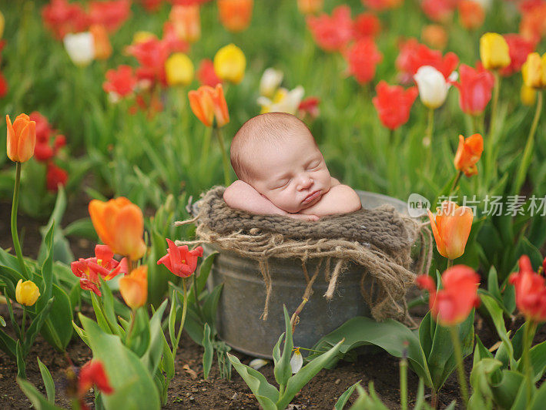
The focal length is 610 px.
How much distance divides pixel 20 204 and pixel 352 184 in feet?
4.84

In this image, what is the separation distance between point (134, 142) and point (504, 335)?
1.83 m

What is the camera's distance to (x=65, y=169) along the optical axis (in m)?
2.72

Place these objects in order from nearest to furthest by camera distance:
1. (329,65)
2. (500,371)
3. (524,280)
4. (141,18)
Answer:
(524,280) → (500,371) → (329,65) → (141,18)

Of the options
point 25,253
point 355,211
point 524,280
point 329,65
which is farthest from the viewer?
point 329,65

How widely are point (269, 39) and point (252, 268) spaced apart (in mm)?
3572

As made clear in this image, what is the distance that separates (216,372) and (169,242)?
1.90 ft

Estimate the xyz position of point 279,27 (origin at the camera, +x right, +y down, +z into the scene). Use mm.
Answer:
(58, -1483, 5075)

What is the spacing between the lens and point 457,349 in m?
1.11

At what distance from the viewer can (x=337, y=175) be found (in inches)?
109

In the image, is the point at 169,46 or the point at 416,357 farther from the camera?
the point at 169,46

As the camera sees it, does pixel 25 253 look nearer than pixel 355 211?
No

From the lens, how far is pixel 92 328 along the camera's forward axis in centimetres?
122

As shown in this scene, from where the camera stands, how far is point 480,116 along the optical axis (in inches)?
96.0

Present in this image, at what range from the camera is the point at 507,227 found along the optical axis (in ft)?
6.62

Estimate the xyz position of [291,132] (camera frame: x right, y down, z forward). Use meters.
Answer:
(0.05, -0.20, 1.69)

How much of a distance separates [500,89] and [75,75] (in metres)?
2.53

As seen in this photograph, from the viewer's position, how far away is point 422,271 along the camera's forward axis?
1.76 meters

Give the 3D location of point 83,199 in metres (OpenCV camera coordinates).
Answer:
(-0.95, -0.02, 3.03)

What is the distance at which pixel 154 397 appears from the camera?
1.19 m

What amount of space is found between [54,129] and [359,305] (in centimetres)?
238

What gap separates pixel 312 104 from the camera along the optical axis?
2553 millimetres

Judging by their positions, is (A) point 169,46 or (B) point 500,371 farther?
(A) point 169,46
